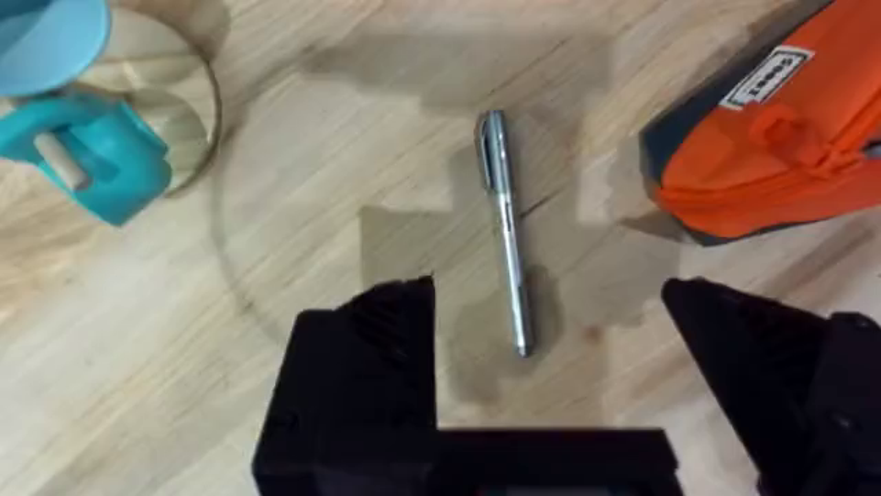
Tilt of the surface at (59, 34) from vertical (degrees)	77
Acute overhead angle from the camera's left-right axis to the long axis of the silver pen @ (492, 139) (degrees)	79
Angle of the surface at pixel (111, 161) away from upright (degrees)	41
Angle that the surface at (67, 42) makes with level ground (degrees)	11
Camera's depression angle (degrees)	80
